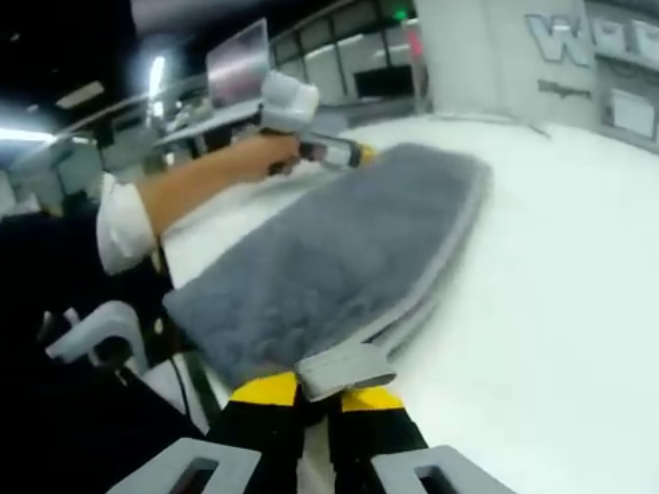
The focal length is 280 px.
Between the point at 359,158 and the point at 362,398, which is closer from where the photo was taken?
the point at 362,398

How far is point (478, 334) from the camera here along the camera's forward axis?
135 millimetres

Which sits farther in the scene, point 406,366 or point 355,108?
point 355,108

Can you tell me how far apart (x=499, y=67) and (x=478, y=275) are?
287.8 cm

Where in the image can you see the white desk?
(572, 302)

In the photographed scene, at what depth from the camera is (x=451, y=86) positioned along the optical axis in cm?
241.1

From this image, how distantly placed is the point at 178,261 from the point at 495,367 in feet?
0.968

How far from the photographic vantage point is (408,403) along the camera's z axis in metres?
0.111

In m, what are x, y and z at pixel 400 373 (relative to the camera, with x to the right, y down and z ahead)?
(0.036, 0.062, 0.127)

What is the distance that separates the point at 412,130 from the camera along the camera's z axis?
0.744 meters

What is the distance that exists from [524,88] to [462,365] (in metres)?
2.884

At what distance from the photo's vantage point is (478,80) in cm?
216.1

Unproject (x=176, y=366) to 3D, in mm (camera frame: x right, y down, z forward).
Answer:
(-167, 135, 261)

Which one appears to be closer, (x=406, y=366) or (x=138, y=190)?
(x=406, y=366)

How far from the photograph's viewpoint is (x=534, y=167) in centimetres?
35.0

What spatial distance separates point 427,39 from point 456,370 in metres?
3.318

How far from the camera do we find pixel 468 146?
0.499 meters

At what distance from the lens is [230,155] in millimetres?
342
